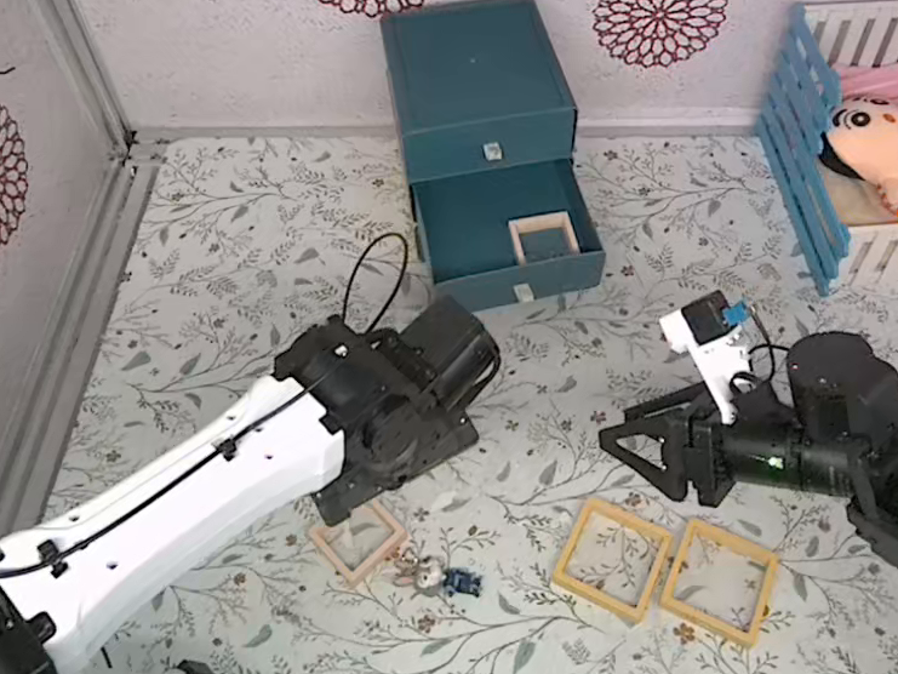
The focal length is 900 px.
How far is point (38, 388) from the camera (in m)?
1.05
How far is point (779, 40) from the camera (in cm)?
114.3
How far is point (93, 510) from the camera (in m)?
0.46
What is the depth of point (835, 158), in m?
1.05
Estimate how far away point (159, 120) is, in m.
1.27
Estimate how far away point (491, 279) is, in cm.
93.6
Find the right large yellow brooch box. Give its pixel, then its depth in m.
(715, 576), 0.863 m
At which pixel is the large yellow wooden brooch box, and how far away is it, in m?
(616, 559), 0.875 m
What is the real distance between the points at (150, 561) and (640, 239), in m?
0.77
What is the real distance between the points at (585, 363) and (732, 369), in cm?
37.0
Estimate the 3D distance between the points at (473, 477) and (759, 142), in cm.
61.0
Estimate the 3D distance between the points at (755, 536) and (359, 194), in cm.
63.2
